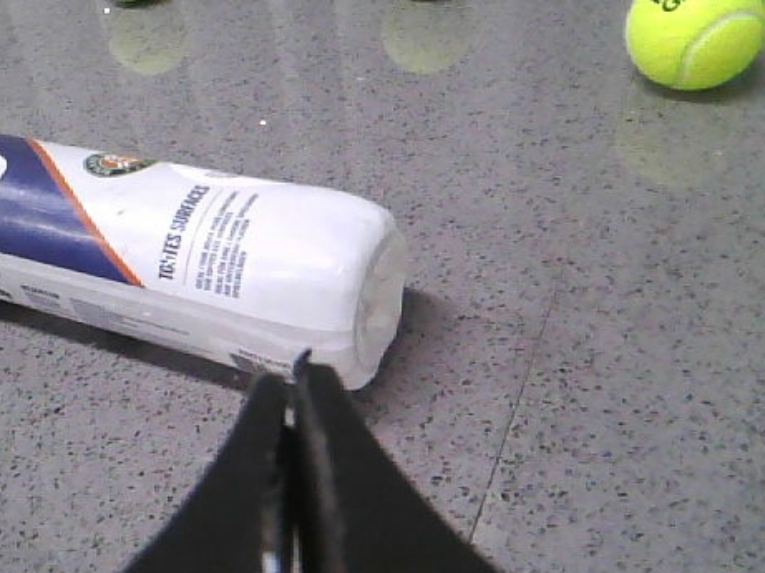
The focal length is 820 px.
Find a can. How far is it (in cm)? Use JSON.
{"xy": [239, 271], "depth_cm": 28.7}
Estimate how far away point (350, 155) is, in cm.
44.6
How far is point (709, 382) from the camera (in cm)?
29.8
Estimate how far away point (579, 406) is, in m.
0.296
